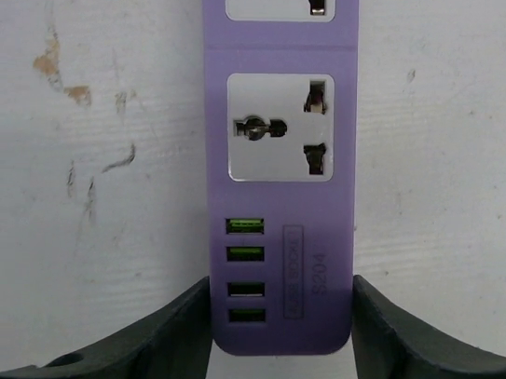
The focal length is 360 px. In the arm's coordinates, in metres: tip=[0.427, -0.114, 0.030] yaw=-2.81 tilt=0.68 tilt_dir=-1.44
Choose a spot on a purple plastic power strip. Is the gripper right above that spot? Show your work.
Purple plastic power strip: at (307, 237)
Going straight down, the gripper lands at: (284, 279)
Offset right in the picture ≈ 0.005 m
Offset up in the picture ≈ 0.023 m
Picture right, in the arm's axes = (cos(yaw), sin(yaw)) = (cos(-2.81), sin(-2.81)) = (-0.946, -0.326)
Picture up, in the arm's axes = (-sin(yaw), cos(yaw)) = (0.326, -0.946)
Move = offset right * picture right + offset up * picture up = 0.005 * (-0.946, -0.326) + 0.023 * (0.326, -0.946) = (0.003, -0.023) m
Goal = tip + move = (0.427, -0.114) + (0.003, -0.023) = (0.430, -0.137) m
Length of the move = sqrt(0.003^2 + (-0.023)^2) = 0.023 m
Lined up (within 0.02 m)? 0.023 >= 0.02, so no
